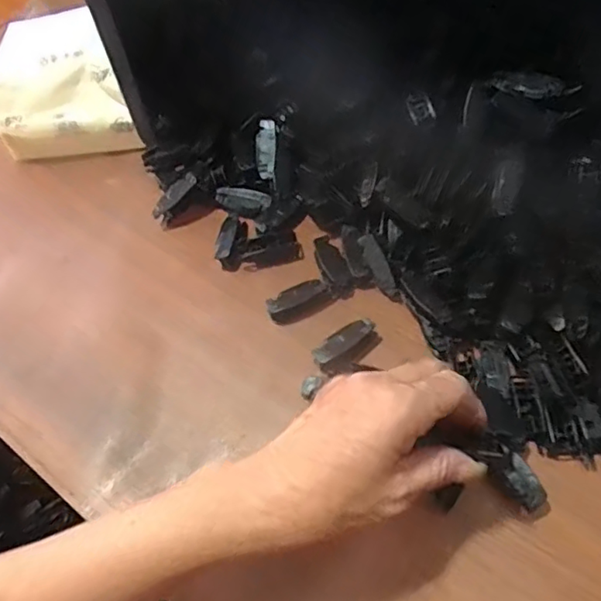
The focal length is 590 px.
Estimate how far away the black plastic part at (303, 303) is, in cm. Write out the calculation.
Endpoints: (269, 316), (328, 283)
Actual size ≈ 5.0 cm
Size in the image = √((328 - 269)² + (316 - 283)²) = 68 px
Distance = focal length · actual size / size in the image = 590 · 5.0 / 68 = 43.4 cm
